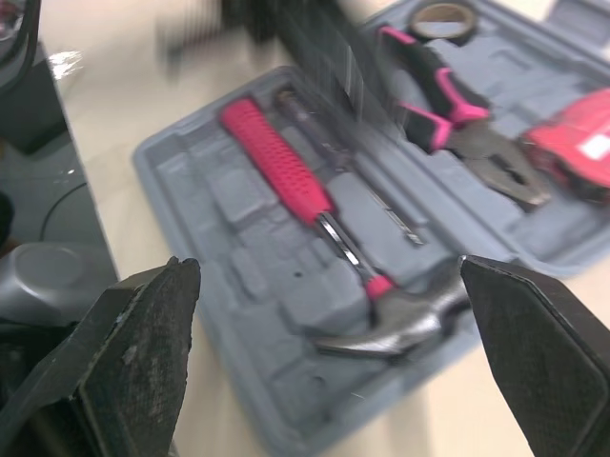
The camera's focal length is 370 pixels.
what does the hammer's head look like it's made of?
shiny metal, probably steel
How far back from the spot at (530, 328) is the pliers at (456, 117) along the optical axis, in metres? Number only.
0.127
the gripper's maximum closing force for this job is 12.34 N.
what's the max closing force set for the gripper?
12.34 N
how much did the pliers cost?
can't tell the price of the pliers from a photo.
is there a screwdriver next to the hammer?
yes, there is
